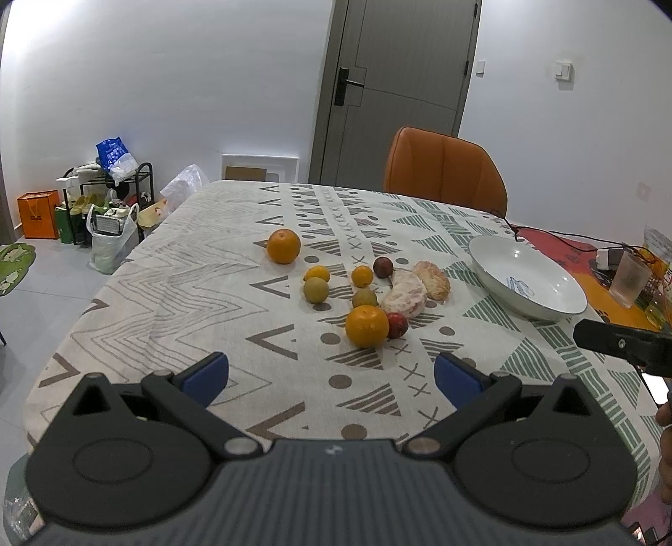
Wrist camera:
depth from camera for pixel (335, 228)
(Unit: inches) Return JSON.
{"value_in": 18.6}

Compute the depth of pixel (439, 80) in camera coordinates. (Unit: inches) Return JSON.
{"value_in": 60.6}

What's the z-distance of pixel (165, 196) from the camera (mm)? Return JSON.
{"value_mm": 1531}

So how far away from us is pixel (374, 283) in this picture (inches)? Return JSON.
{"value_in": 14.6}

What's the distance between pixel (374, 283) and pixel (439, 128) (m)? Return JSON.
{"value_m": 1.759}

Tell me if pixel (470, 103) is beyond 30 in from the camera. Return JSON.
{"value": true}

